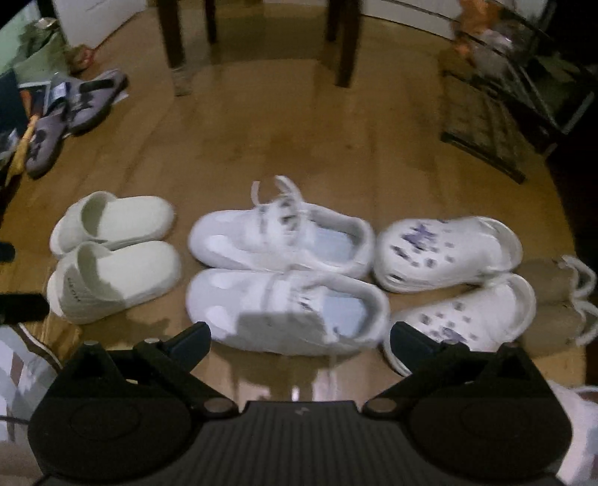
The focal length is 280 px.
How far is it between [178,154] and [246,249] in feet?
0.931

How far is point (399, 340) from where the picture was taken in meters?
0.115

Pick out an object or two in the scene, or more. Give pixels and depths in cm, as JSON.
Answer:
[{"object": "wooden floor", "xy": [262, 142], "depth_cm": 49.3}]

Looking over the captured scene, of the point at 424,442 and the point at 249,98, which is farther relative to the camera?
the point at 249,98

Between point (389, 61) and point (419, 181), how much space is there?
1.776ft

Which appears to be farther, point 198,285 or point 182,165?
point 182,165

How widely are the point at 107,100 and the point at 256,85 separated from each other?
0.417 m

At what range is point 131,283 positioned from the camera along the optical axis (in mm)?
345

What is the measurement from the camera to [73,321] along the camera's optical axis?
31.3 centimetres

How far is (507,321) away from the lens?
1.004 feet

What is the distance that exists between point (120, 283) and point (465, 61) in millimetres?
1429

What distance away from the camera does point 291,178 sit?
459mm

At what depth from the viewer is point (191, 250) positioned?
0.370m

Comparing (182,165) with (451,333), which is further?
(182,165)

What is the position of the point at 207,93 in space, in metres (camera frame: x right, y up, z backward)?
(-0.228, 0.404, -0.568)

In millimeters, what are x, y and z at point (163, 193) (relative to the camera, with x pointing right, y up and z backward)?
(-239, 113, -436)

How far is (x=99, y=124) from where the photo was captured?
0.526 m

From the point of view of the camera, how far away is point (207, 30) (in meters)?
0.650
